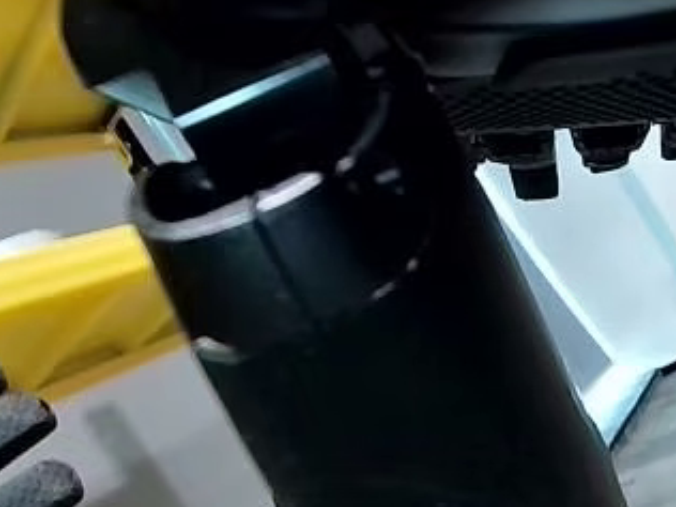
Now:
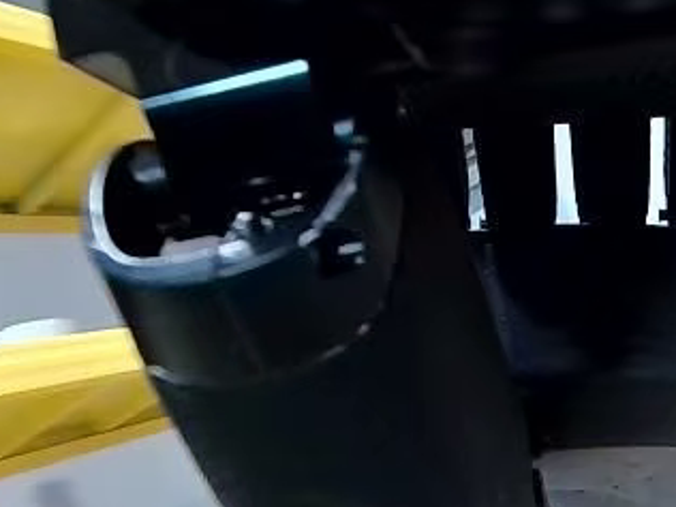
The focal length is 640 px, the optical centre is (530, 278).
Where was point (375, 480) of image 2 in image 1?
on the gripper
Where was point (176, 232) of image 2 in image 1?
on the gripper
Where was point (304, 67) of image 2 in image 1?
on the gripper
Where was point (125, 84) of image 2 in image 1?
on the gripper
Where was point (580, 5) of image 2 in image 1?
on the gripper
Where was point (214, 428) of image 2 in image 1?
on the gripper
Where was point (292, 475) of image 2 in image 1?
on the gripper
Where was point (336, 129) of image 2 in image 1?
on the gripper
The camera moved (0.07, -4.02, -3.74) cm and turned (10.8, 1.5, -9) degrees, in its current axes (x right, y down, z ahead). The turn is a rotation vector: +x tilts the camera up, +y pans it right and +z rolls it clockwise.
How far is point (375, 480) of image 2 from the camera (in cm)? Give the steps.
In image 1: it moves with the camera, so can't triangulate
Estimated depth: about 6.7 cm
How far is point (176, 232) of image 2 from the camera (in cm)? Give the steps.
In image 1: it moves with the camera, so can't triangulate
Estimated depth: about 6.1 cm
